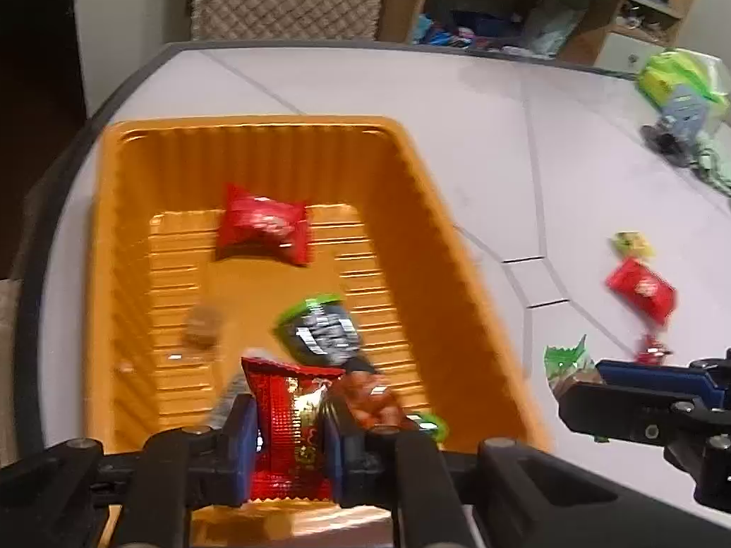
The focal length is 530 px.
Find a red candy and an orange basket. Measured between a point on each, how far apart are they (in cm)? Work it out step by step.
Red candy: pixel (253, 225), depth ≈ 34.7 cm
Orange basket: pixel (386, 247), depth ≈ 37.0 cm
Difference across the image ≈ 9.3 cm
Depth difference = 37.0 − 34.7 = 2.3 cm
Distance = √(difference across the image² + depth difference²) = √(9.3² + 2.3²) = 9.6 cm
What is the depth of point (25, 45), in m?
1.91
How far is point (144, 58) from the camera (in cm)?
138.4
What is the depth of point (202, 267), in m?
0.36
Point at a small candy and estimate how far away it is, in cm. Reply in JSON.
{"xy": [288, 393], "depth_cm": 15.6}
